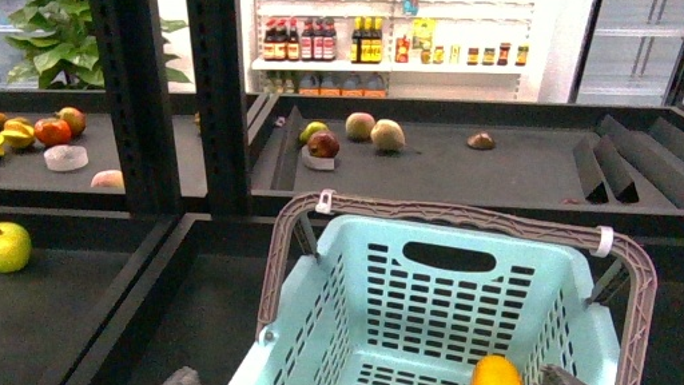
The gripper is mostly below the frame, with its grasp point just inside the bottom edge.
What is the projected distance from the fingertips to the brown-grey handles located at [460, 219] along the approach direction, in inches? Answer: 11.3
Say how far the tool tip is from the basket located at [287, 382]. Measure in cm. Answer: 39.4
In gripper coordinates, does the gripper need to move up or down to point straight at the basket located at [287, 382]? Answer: down
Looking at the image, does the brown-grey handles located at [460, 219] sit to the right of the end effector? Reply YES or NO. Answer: YES
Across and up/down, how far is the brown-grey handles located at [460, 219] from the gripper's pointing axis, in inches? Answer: 4.0 right, then 3.9 down
